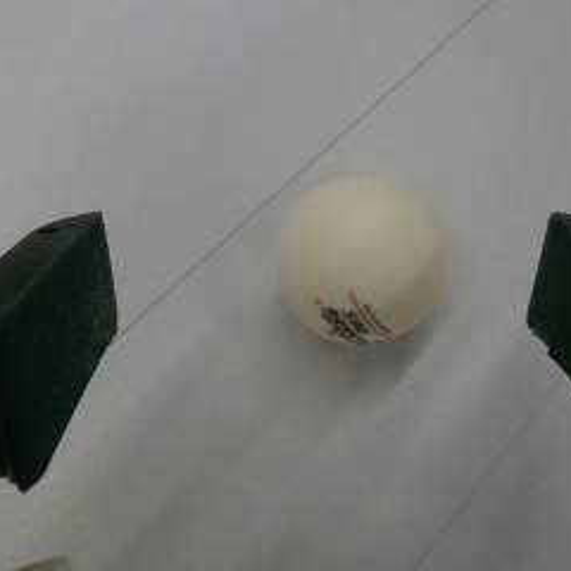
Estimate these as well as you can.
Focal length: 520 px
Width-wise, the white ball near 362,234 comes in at 3.6 cm.
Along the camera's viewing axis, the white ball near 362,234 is 10.5 cm out.
